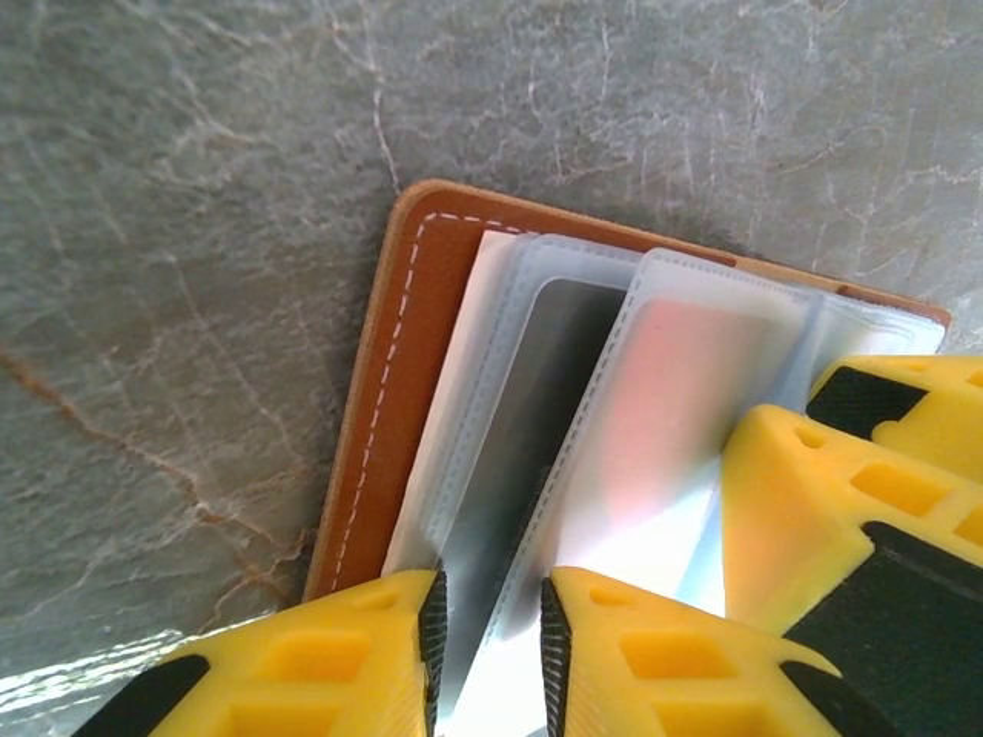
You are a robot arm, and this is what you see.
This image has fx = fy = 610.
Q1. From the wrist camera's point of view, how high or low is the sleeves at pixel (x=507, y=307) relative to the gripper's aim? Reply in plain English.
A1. Shift 4.6 cm up to line up.

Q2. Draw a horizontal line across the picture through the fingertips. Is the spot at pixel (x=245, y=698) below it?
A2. Yes.

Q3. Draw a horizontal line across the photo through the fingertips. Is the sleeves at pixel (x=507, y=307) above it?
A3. Yes.

